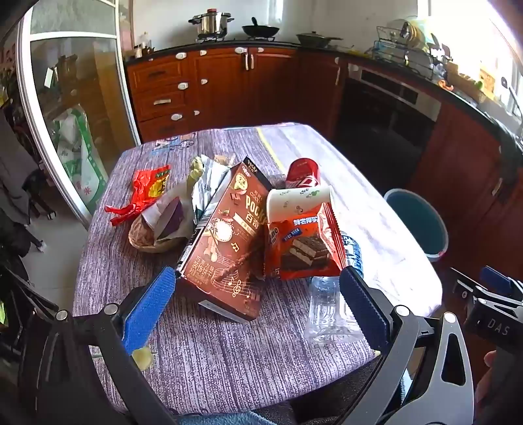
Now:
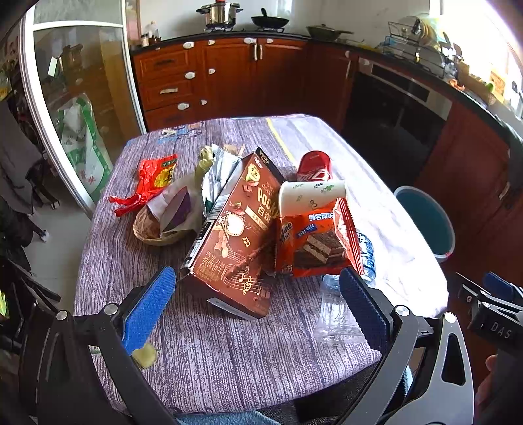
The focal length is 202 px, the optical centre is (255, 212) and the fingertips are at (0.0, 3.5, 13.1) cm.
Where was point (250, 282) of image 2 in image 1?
[240, 286]
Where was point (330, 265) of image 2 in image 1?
[316, 267]
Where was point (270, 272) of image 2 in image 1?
[259, 275]
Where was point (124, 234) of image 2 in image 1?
[120, 243]
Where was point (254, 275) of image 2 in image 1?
[243, 278]
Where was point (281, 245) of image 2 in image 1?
[269, 249]
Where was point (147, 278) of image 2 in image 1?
[143, 283]
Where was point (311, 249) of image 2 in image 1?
[296, 252]
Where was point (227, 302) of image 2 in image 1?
[218, 305]
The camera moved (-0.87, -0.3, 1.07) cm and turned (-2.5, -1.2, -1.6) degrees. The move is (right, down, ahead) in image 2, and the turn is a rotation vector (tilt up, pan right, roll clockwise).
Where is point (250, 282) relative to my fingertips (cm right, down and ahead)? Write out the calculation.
Match in image 1: (240, 286)
Lens distortion: small
Without the rotation = (240, 286) rotated by (2.5, 1.2, 1.6) degrees = (243, 276)
Disparity in x = 243 - 250 = -7 px, too small to triangulate
Depth by eye ≈ 19.1 cm
Right of the camera ≈ -0.5 cm
Down from the camera ≈ 6.9 cm
Offset = (right, down, depth) - fingertips = (-0.5, 6.9, 19.1) - (0.0, 3.5, 13.1) = (-0.5, 3.4, 6.0) cm
Is that point where the fingertips would close? no
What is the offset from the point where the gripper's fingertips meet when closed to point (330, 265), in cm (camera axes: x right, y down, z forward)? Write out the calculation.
Match in image 1: (316, 267)
Lens distortion: too large to triangulate
Depth by eye ≈ 17.4 cm
Right of the camera ≈ 6.9 cm
Down from the camera ≈ 4.9 cm
Offset = (right, down, depth) - fingertips = (6.9, 4.9, 17.4) - (0.0, 3.5, 13.1) = (6.9, 1.4, 4.3) cm
Is that point where the fingertips would close? no
